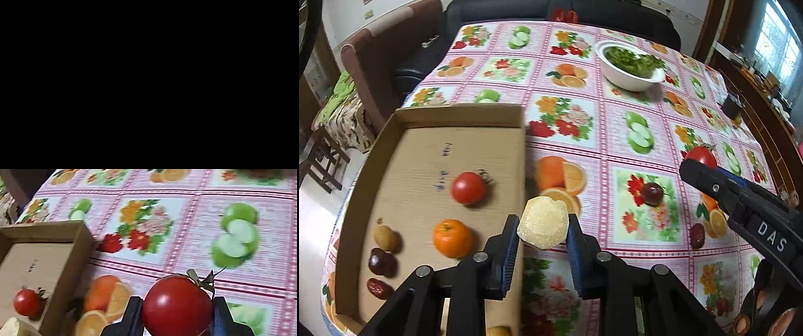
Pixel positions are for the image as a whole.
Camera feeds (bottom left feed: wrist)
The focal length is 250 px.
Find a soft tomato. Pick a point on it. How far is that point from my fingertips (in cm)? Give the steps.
Where the fingertips would meet: at (177, 308), depth ≈ 12.9 cm
Soft tomato: at (177, 310), depth ≈ 10.5 cm
Forward = object depth - fingertip depth = 10.5 - 12.9 = -2.4 cm
Right of the fingertips ≈ 0.0 cm
Down from the fingertips ≈ -0.6 cm
Distance = √(forward² + right² + down²) = √((-2.4)² + 0.0² + (-0.6)²) = 2.5 cm
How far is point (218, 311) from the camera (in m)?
0.105
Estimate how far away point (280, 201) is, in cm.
26.4
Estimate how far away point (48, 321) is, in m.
0.217
